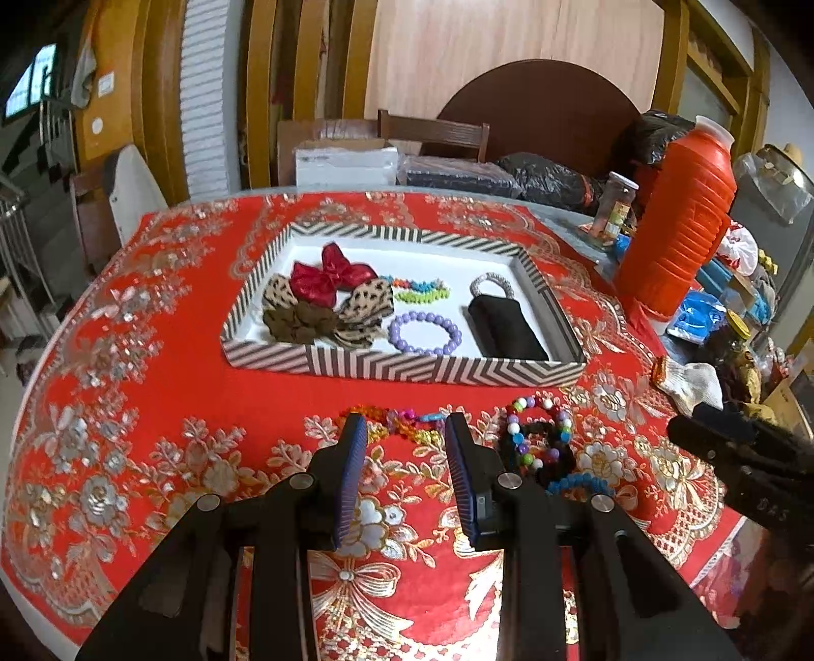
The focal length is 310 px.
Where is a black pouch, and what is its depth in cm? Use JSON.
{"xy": [504, 328], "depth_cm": 28.6}
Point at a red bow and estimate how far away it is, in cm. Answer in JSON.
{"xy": [331, 277], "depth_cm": 31.4}
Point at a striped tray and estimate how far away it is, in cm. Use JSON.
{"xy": [397, 369], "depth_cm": 25.3}
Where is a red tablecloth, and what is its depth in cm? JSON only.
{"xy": [204, 387], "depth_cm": 23.4}
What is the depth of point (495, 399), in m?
0.27
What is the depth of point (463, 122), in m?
1.00
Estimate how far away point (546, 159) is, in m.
0.84
